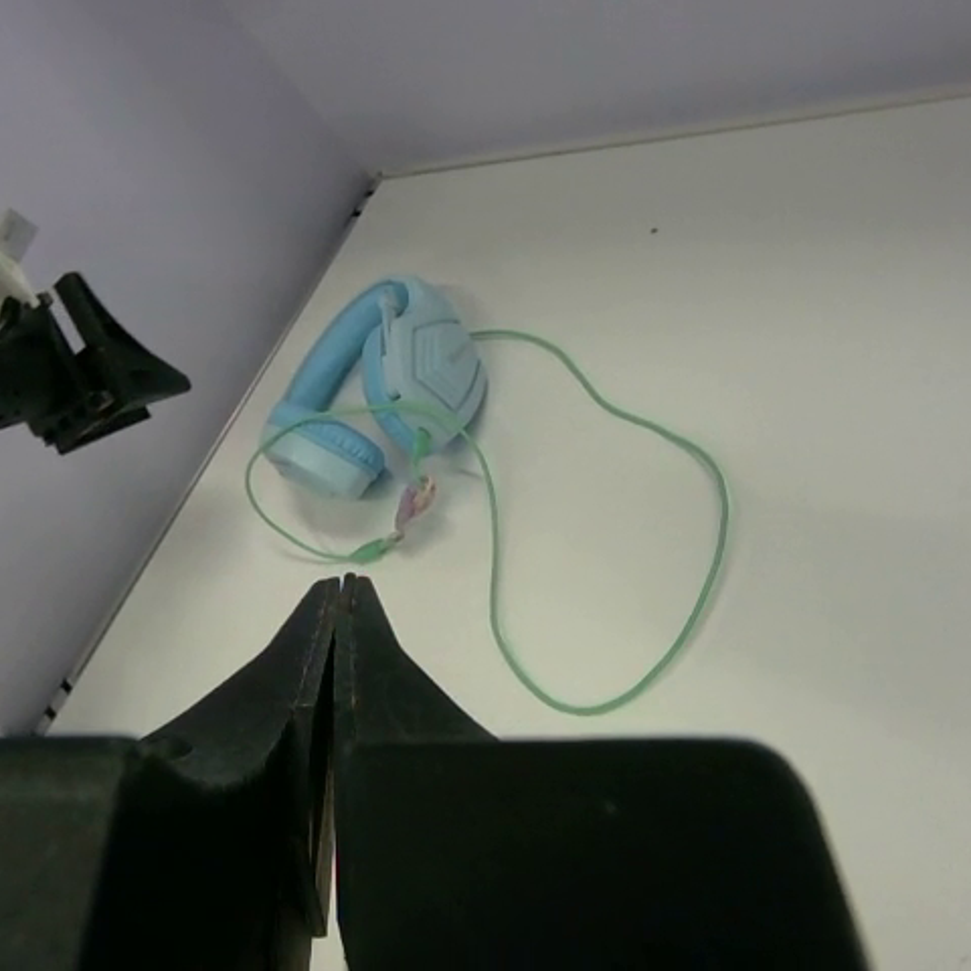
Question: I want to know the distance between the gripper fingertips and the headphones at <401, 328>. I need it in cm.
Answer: 42.0 cm.

